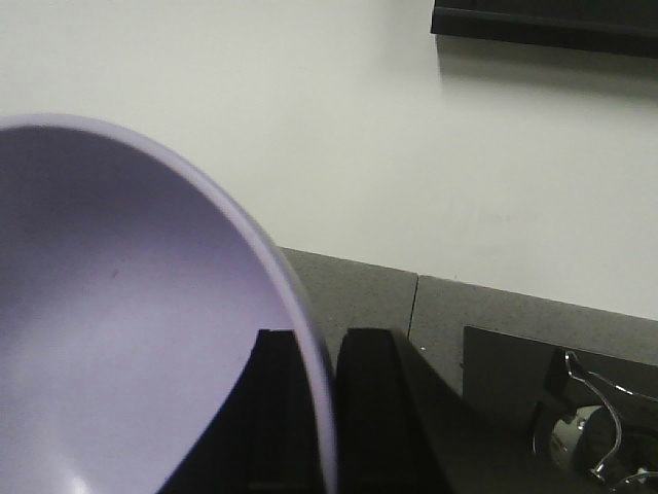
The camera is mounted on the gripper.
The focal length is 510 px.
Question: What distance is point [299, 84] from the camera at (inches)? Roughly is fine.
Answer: 24

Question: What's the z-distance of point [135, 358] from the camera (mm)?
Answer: 162

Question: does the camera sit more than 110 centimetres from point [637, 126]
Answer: No.

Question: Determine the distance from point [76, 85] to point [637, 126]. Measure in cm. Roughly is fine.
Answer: 69

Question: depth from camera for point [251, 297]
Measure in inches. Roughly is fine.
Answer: 6

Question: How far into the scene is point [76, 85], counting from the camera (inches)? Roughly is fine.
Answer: 28

